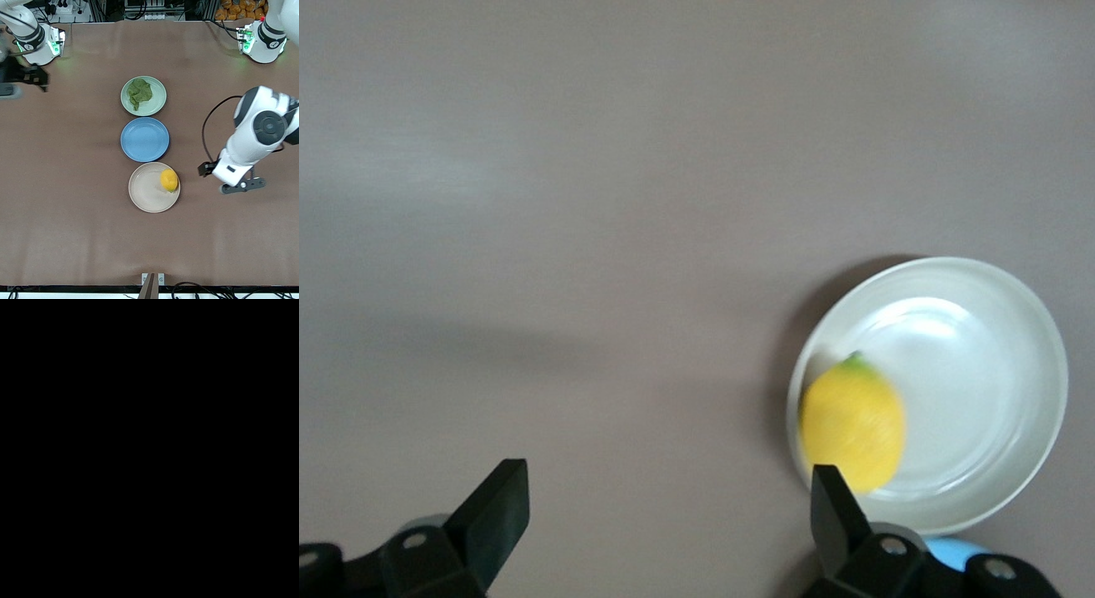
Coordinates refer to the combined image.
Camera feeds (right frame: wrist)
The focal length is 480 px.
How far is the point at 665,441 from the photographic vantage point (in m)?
0.352

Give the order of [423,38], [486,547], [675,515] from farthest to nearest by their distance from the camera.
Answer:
[675,515] > [423,38] > [486,547]

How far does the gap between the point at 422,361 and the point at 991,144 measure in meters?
0.430

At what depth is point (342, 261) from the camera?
0.321m

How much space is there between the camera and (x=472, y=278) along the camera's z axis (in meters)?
0.328

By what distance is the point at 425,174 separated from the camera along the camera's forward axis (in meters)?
0.316

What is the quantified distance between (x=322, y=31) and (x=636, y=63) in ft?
0.630

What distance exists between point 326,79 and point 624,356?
25.8 cm

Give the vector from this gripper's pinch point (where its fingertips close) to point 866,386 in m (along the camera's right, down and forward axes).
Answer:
(0.118, -0.009, 0.148)

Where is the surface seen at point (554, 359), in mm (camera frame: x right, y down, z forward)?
(-103, 39, 340)

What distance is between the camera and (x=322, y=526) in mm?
340

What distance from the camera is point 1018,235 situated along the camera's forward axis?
35.1 cm

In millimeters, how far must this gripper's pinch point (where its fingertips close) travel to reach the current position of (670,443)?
193

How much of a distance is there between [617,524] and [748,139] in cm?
29.5

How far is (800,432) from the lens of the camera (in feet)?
1.094

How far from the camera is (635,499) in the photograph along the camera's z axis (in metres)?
0.358

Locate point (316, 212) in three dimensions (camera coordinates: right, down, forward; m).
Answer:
(-0.253, -0.060, 0.314)

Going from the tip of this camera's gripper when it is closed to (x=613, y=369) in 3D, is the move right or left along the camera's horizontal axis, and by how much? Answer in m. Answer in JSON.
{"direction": "left", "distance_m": 0.051}

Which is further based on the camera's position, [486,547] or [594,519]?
[594,519]

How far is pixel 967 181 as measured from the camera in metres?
0.344

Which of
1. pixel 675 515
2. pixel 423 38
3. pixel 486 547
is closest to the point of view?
pixel 486 547

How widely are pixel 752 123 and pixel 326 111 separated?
0.274m

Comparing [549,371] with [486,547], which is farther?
[549,371]

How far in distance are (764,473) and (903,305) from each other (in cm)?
16.1

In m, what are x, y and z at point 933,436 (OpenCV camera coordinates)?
(0.175, 0.099, 0.359)

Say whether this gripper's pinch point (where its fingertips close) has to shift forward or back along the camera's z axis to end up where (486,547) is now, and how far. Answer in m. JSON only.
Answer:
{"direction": "back", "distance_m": 0.043}
